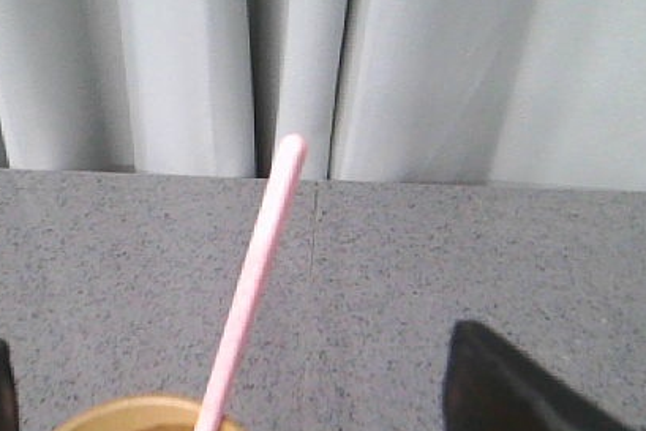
Robot self-check: advance 20cm in gripper direction; still short of the pale pink chopstick? (Y/N)
N

In the photo, does the pale pink chopstick appear to the left of the hand? (Y/N)
N

